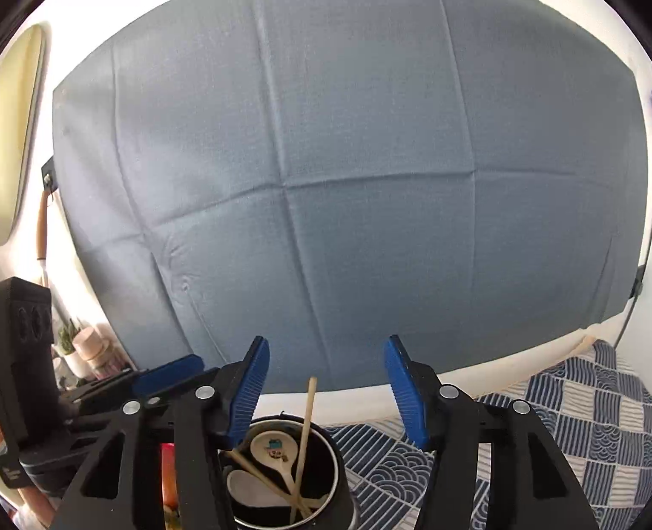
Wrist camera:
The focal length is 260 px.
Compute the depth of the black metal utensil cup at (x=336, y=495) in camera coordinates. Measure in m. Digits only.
0.121

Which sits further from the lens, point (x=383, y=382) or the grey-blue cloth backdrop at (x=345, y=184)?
point (x=383, y=382)

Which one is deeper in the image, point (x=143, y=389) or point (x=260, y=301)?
point (x=260, y=301)

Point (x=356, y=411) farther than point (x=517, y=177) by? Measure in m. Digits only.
0.108

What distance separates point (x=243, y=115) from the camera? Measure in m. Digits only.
0.225

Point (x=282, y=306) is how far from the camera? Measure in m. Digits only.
0.309

